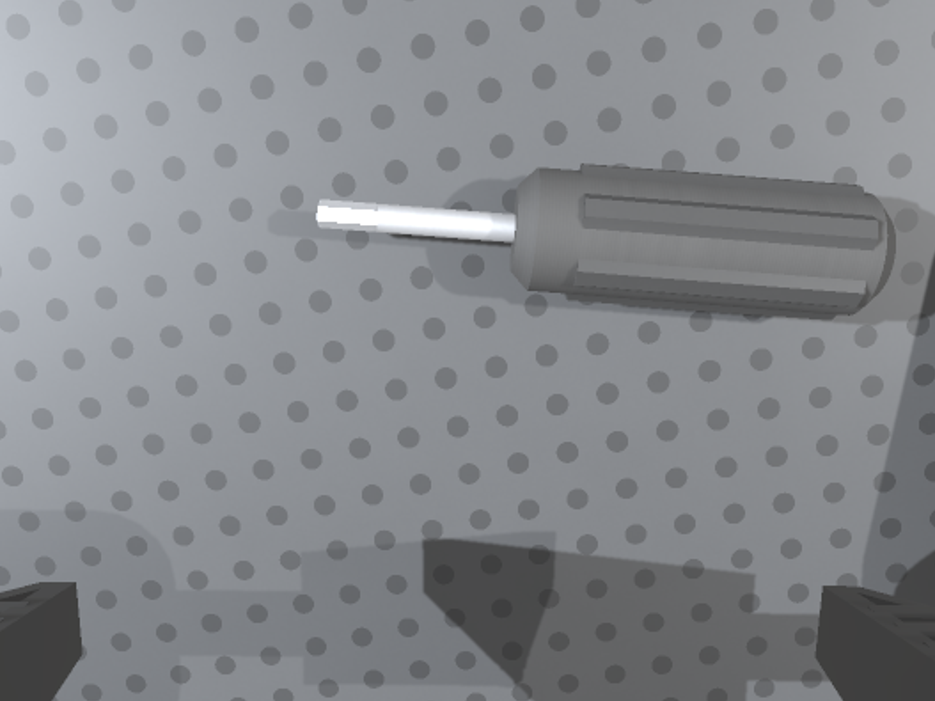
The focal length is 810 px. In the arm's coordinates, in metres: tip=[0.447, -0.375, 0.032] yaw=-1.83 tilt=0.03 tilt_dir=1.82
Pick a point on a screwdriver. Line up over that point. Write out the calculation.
Screwdriver: at (673, 238)
Where the gripper would land: (457, 501)
Error right in the image ≈ 0.034 m
Error up in the image ≈ 0.051 m
Image right, in the arm's axes = (cos(yaw), sin(yaw)) = (cos(-1.83), sin(-1.83)) = (-0.256, -0.967)
Image up, in the arm's axes = (-sin(yaw), cos(yaw)) = (0.967, -0.256)
Move = error right * image right + error up * image up = 0.034 * (-0.256, -0.967) + 0.051 * (0.967, -0.256) = (0.041, -0.046) m
New position = tip + move = (0.447, -0.375) + (0.041, -0.046) = (0.488, -0.421) m
Distance to move = sqrt(0.041^2 + (-0.046)^2) = 0.062 m
Lined up to begin with (within 0.02 m)? 0.062 >= 0.02, so no
